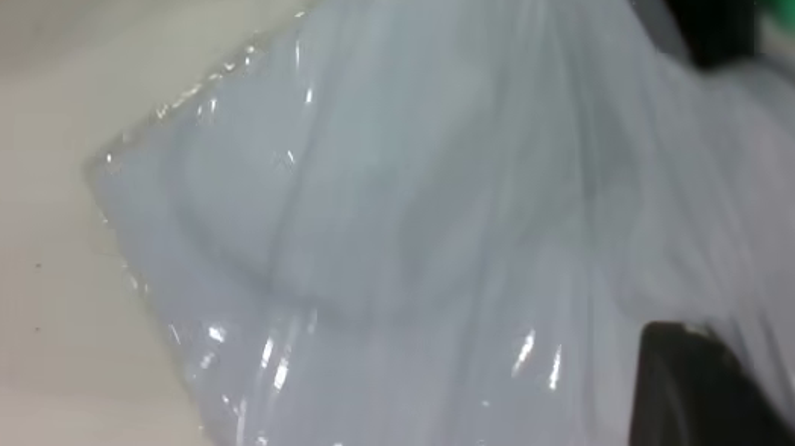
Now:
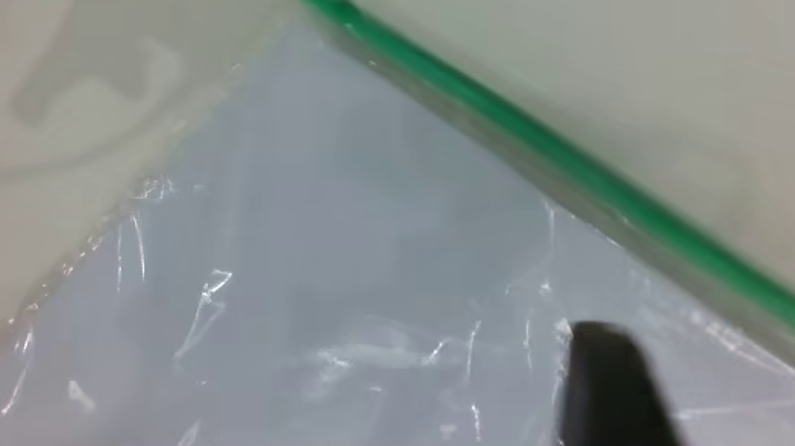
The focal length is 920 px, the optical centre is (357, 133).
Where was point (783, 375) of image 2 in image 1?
out of view
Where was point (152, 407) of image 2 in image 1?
[464, 357]
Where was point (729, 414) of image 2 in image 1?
out of view
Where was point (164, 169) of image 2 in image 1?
[514, 91]
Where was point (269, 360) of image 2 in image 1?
[617, 351]
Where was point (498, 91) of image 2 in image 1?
out of view
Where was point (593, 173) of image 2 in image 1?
out of view
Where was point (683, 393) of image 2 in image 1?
out of view
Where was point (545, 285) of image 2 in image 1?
out of view
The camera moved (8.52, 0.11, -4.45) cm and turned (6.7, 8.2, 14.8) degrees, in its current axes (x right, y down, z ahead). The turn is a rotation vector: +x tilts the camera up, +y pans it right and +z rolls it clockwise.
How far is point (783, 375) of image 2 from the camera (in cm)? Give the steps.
In image 1: out of view, so can't triangulate
Depth by eye ≈ 26.1 cm
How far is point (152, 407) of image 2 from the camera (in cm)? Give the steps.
In image 1: (464, 357)
Lens distortion: small
With the camera's turn undone = (464, 357) rotated by (-6.7, -8.2, -14.8) degrees = (403, 452)
Disparity in x = 403 - 152 = 251 px
Pixels from centre = 403 - 357 = 46 px
Depth = (focal length · move right - pixels from centre · move ahead) / disparity = (920 · 8.52 - 46 · (-4.45)) / 251 = (7838.4 - (-204.7)) / 251 = 8043.1 / 251 = 32.0 cm
